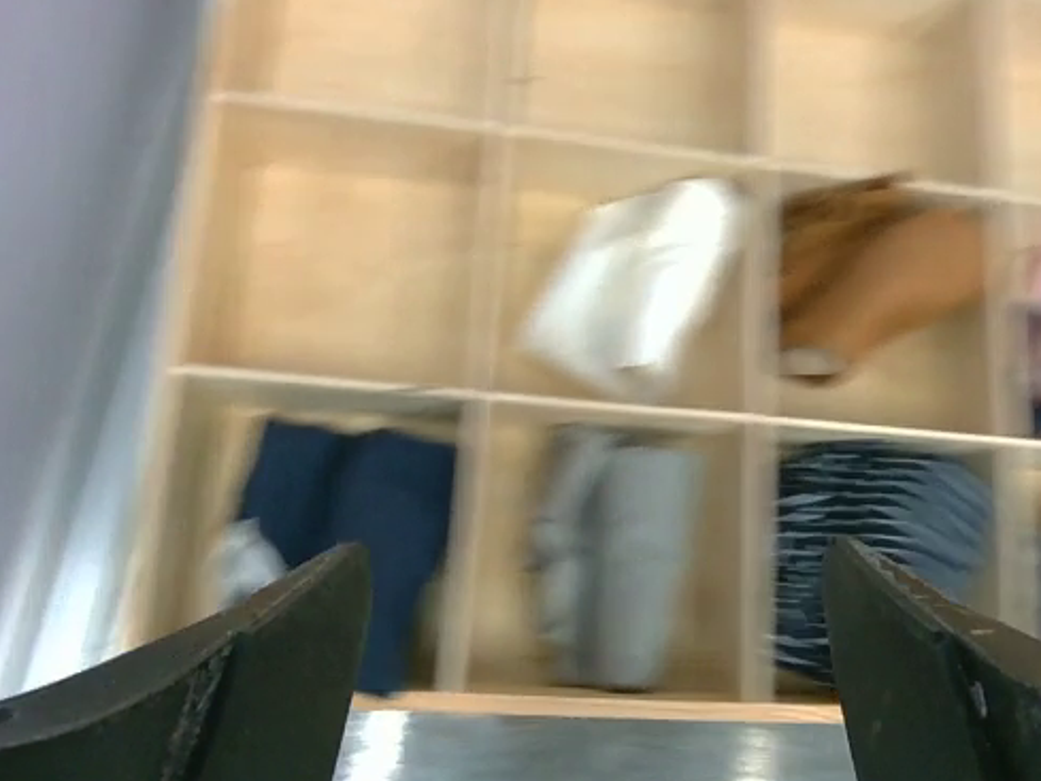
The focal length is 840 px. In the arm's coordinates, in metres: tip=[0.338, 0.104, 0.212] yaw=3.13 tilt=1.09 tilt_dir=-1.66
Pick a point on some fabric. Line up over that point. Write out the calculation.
Fabric: at (916, 505)
Where the gripper would land: (539, 600)
Gap right in the image: about 0.149 m
Gap up in the image: about 0.035 m
Image right, in the arm's axes = (cos(yaw), sin(yaw)) = (cos(3.13), sin(3.13)) = (-1.000, 0.012)
Image up, in the arm's axes = (-sin(yaw), cos(yaw)) = (-0.012, -1.000)
Move = gap right * image right + gap up * image up = 0.149 * (-1.000, 0.012) + 0.035 * (-0.012, -1.000) = (-0.149, -0.033) m
Goal = tip + move = (0.338, 0.104) + (-0.149, -0.033) = (0.189, 0.071) m
Length of the move = sqrt((-0.149)^2 + (-0.033)^2) = 0.153 m
Already lined up (within 0.02 m)? 0.153 >= 0.02, so no
